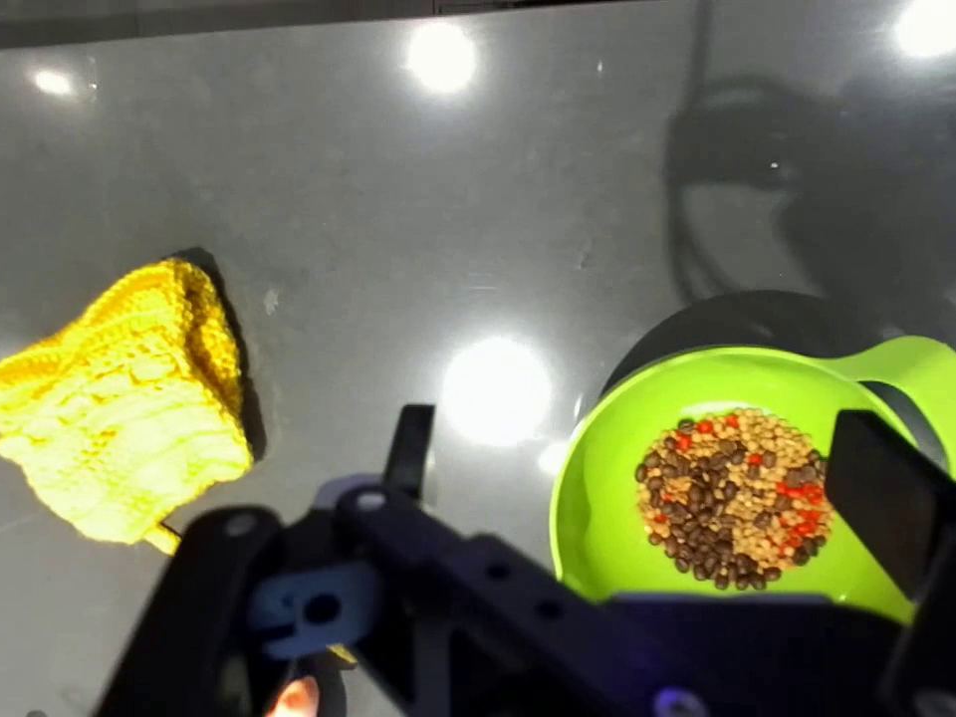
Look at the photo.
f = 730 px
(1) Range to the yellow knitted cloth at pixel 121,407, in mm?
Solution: About 464 millimeters.
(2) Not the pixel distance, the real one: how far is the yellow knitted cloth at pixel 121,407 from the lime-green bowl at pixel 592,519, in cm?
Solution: About 30.3 centimeters.
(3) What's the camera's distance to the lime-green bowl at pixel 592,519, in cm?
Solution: About 42.9 centimeters.
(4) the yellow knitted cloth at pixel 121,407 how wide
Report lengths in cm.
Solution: About 16.7 centimeters.
